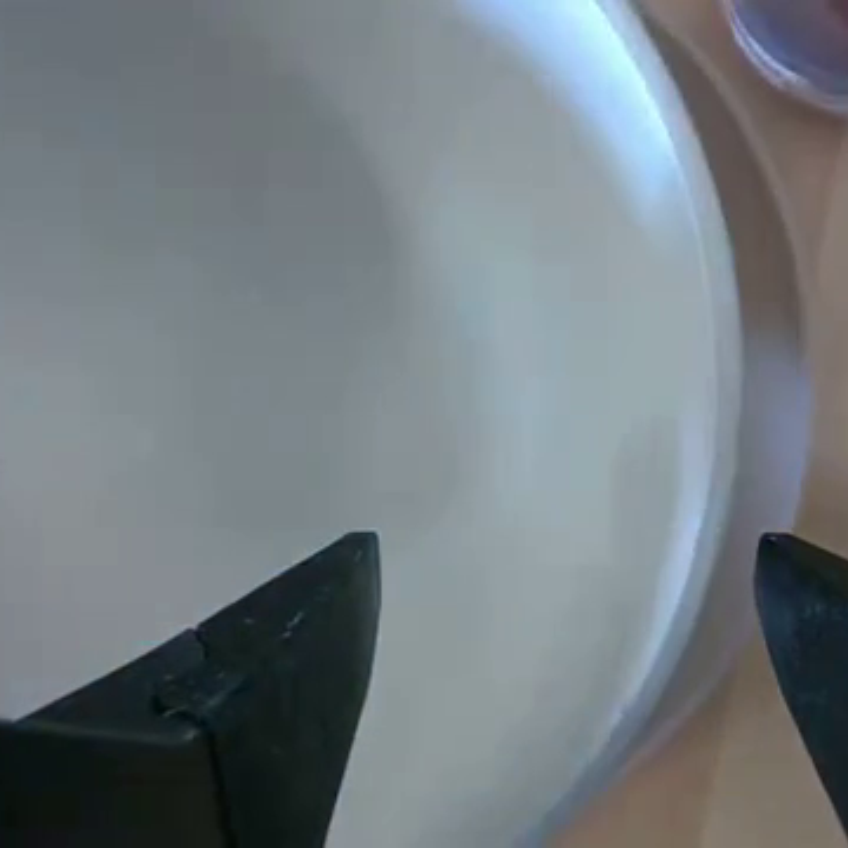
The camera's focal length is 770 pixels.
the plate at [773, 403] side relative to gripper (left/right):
right
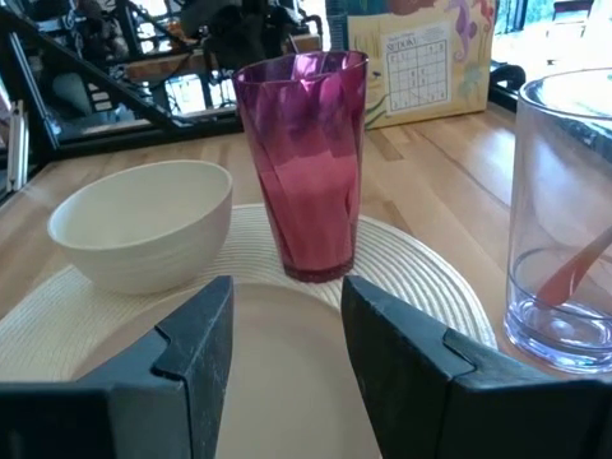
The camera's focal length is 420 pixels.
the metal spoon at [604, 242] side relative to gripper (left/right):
right
